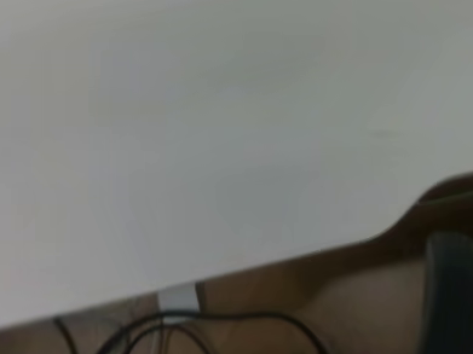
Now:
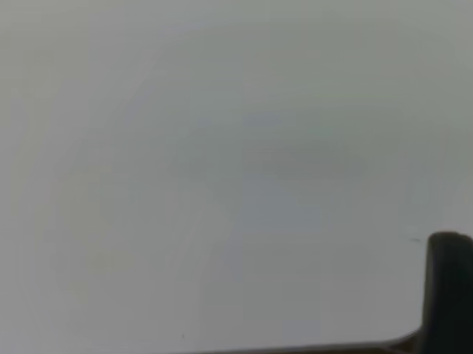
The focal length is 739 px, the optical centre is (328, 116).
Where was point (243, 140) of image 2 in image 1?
[178, 61]
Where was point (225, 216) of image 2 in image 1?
[176, 146]
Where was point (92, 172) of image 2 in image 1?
[24, 125]
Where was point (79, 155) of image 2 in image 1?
[5, 109]
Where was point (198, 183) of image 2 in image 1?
[141, 115]
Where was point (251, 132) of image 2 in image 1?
[184, 51]
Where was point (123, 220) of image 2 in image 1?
[70, 169]
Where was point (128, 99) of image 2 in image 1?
[44, 38]
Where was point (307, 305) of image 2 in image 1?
[279, 219]
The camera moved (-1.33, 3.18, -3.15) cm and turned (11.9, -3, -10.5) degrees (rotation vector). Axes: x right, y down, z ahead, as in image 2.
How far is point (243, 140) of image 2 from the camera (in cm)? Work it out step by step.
In image 1: (178, 61)
Lens distortion: small
With the camera's turn undone = (178, 61) rotated by (-11.9, 3, 10.5) degrees = (216, 191)
Disparity in y = 191 - 140 = 51 px
Pixels from centre = 191 - 116 = 75 px
Depth = (focal length × move down - pixels from centre × move ahead) / disparity = (739 × 3.18 - 75 × (-3.15)) / 51 = (2350.02 - (-236.25)) / 51 = 2586.27 / 51 = 50.7 cm
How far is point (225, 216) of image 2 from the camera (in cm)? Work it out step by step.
In image 1: (176, 146)
Lens distortion: small
With the camera's turn undone = (176, 146) rotated by (-11.9, 3, 10.5) degrees = (195, 276)
Disparity in y = 276 - 216 = 60 px
Pixels from centre = 276 - 116 = 160 px
Depth = (focal length × move down - pixels from centre × move ahead) / disparity = (739 × 3.18 - 160 × (-3.15)) / 60 = (2350.02 - (-504)) / 60 = 2854.02 / 60 = 47.6 cm
